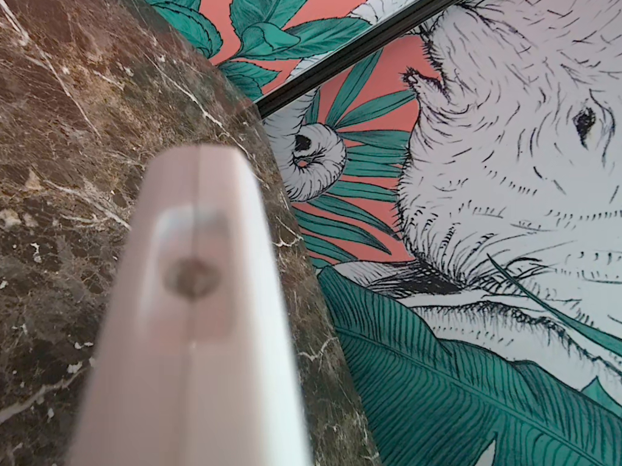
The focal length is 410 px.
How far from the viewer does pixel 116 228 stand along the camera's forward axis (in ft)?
0.995

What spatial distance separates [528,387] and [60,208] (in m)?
0.727

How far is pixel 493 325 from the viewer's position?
768mm

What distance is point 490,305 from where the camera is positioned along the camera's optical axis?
0.774 meters

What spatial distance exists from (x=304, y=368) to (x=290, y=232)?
248 mm

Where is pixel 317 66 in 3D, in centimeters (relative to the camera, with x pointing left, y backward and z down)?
(-0.5, -90.6, -34.3)

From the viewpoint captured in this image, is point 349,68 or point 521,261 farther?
point 349,68

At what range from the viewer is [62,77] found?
11.92 inches

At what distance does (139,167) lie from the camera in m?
0.366

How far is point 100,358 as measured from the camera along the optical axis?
6.3 centimetres

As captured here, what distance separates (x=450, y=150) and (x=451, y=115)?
6.2cm

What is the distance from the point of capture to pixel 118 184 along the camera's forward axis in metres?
0.325

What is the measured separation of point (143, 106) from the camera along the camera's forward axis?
0.415 metres

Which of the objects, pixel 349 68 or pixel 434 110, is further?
pixel 349 68

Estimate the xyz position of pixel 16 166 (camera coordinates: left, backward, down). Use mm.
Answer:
(192, -228, -40)

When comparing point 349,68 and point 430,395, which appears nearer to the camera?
point 430,395

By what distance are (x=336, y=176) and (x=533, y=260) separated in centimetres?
34.7

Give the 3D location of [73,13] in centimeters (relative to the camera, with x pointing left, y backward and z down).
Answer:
(23.3, -34.9, -20.5)

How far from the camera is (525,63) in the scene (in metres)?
0.810

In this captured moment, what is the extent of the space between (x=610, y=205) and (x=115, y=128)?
2.386ft

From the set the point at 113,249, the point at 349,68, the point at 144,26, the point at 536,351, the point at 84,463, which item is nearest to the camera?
the point at 84,463

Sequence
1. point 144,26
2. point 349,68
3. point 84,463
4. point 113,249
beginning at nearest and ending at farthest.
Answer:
point 84,463
point 113,249
point 144,26
point 349,68

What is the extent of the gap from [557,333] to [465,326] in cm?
11.7
